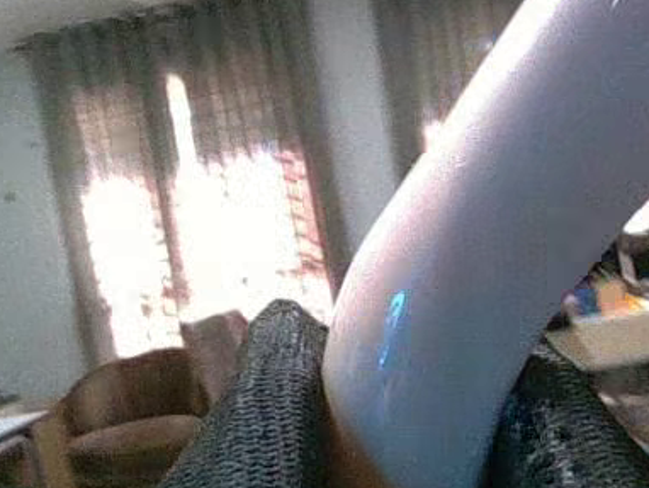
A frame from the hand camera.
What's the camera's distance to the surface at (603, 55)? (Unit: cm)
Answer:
7 cm
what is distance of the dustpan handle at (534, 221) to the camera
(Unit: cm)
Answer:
7 cm
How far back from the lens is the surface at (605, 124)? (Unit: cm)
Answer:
7 cm
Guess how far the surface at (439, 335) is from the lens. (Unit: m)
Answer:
0.07 m
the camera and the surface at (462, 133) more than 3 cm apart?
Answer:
yep
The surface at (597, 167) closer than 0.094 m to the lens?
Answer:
yep
